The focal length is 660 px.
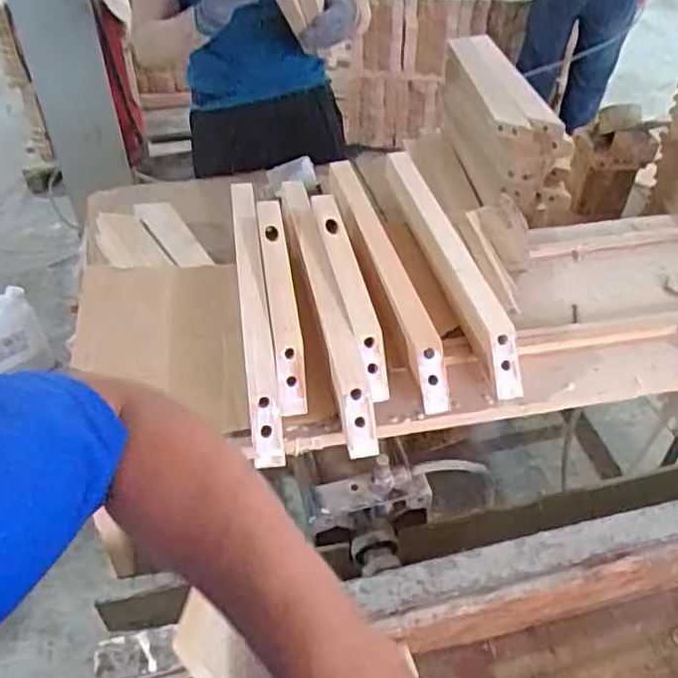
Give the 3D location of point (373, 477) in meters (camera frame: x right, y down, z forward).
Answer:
(0.037, 0.146, 0.700)

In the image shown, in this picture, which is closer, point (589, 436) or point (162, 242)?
point (162, 242)

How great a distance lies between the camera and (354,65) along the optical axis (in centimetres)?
275.6

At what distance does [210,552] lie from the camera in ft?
1.086

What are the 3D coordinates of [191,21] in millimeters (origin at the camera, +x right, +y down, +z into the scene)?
(-266, -574, 1201)

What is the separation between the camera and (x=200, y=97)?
4.987 ft

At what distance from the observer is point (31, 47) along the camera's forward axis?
6.517ft

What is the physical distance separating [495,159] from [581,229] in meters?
0.363

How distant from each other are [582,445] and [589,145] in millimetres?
890

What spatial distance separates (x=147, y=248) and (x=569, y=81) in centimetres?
177.8

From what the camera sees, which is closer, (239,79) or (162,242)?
(162,242)

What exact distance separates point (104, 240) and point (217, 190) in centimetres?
24.6

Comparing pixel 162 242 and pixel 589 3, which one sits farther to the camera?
pixel 589 3

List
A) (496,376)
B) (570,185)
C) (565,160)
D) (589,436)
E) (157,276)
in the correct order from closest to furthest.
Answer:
(496,376)
(157,276)
(565,160)
(570,185)
(589,436)

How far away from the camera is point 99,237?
1.302m

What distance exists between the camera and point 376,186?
1.415 m

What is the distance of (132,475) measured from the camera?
1.146 ft

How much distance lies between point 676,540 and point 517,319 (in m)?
0.295

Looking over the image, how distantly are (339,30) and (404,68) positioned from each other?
1399 mm

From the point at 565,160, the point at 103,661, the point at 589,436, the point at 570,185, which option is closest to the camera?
the point at 103,661

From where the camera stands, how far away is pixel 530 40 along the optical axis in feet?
7.524

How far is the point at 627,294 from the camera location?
0.854 m

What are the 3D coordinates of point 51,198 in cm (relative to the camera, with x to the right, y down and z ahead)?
(-114.9, -56.1, 265.3)
